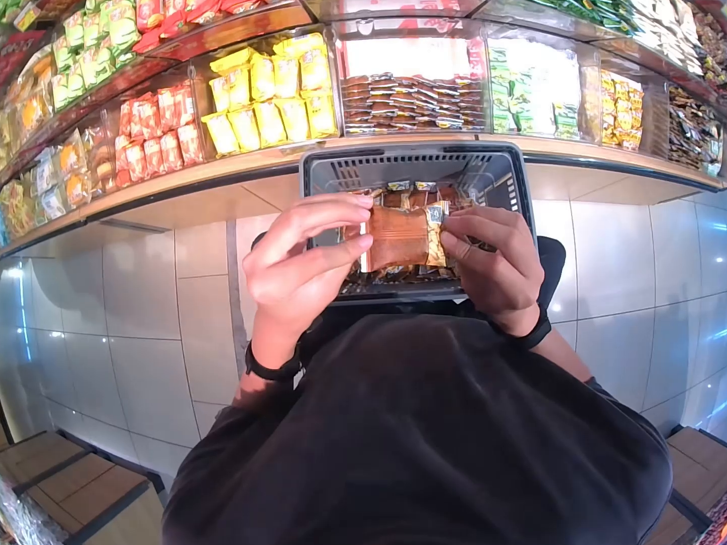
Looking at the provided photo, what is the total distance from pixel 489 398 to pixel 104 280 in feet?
5.87

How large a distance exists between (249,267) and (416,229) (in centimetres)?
12.7

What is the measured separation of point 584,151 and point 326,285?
722mm

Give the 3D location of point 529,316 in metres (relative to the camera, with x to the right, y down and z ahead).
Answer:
(0.186, 0.048, 0.309)

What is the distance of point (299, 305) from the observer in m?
0.25

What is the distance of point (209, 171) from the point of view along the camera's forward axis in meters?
0.64

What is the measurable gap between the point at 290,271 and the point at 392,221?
8.4cm

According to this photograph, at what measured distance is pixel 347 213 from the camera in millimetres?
215

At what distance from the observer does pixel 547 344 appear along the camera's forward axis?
320 millimetres

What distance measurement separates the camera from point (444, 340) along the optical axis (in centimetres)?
35.5

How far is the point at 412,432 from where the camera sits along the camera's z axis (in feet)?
0.70

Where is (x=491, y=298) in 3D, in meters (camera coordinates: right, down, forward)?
(0.112, 0.022, 0.255)

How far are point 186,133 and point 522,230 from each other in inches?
26.39

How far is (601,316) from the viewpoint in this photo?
1092 millimetres

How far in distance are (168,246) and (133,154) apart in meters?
0.74

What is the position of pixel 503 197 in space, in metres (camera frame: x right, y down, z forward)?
(0.332, -0.177, 0.666)

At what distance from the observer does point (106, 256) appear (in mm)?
1226

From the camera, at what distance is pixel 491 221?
21.4cm
